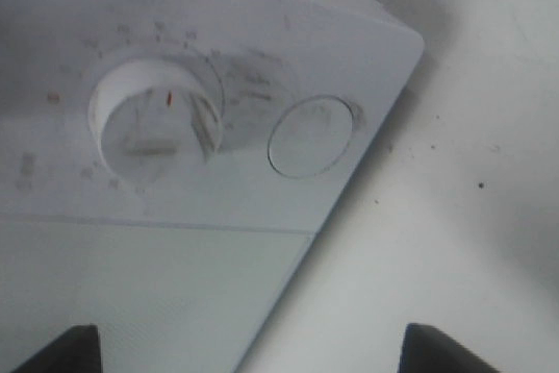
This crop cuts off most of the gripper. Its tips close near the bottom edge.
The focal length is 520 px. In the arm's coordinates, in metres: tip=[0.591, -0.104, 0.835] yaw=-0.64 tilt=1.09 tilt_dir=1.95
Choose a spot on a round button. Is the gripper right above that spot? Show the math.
Round button: at (310, 135)
Going straight down, the gripper lands at: (499, 342)
Offset right in the image ≈ -0.042 m
Offset up in the image ≈ 0.073 m
Image right, in the arm's axes = (cos(yaw), sin(yaw)) = (cos(-0.64), sin(-0.64)) = (0.802, -0.597)
Image up, in the arm's axes = (-sin(yaw), cos(yaw)) = (0.597, 0.802)
Move = offset right · image right + offset up · image up = -0.042 · (0.802, -0.597) + 0.073 · (0.597, 0.802) = (0.010, 0.084) m
New position = tip + move = (0.591, -0.104) + (0.010, 0.084) = (0.601, -0.020) m
Distance to move = √(0.010² + 0.084²) = 0.085 m
Lined up (within 0.02 m)? 0.085 ≥ 0.02, so no
